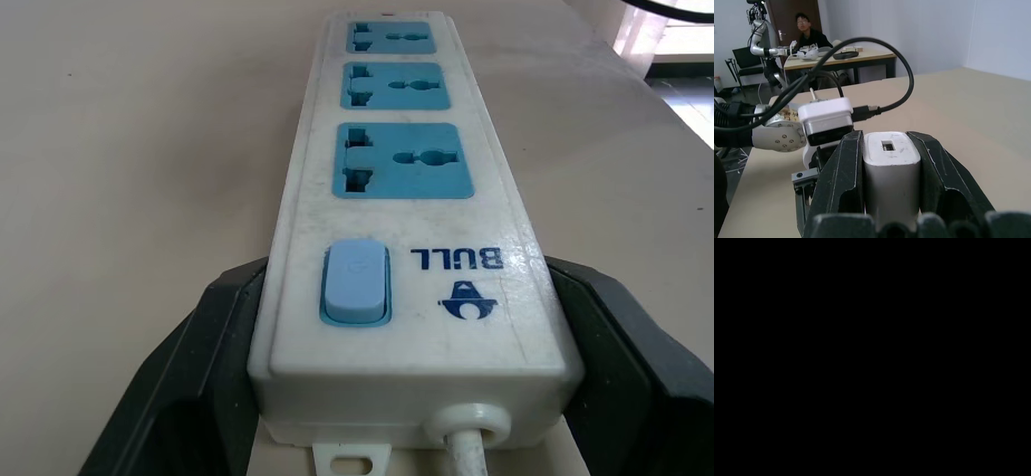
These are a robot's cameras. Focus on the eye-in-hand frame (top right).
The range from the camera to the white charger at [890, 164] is 3 inches.
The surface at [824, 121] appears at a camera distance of 7 inches.
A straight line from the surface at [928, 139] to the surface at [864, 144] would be 1 inch long.
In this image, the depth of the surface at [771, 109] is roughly 7 inches.
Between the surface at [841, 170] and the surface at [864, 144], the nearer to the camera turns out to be the surface at [841, 170].
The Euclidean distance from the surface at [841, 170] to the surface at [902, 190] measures 1 inch.
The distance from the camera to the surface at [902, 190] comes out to 3 inches.
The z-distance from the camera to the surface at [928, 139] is 3 inches.
